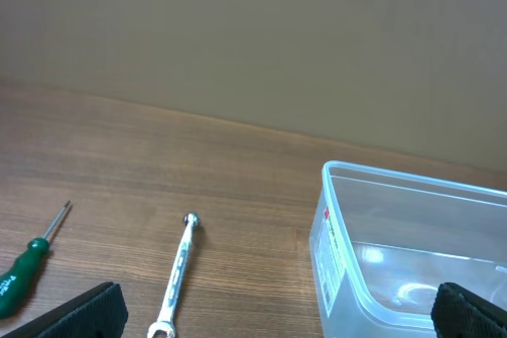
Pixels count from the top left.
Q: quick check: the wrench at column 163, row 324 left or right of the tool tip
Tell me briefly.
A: Left, that's it.
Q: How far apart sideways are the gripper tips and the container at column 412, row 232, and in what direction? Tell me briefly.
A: Close to 152 mm right.
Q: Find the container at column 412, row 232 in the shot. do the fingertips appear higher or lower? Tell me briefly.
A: In the shot, the fingertips appear lower than the container at column 412, row 232.
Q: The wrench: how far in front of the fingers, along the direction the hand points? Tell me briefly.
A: Roughly 103 mm.
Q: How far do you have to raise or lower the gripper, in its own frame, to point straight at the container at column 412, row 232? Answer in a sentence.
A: Move 148 mm down.
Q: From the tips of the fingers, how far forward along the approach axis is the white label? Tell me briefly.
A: The white label: 145 mm.
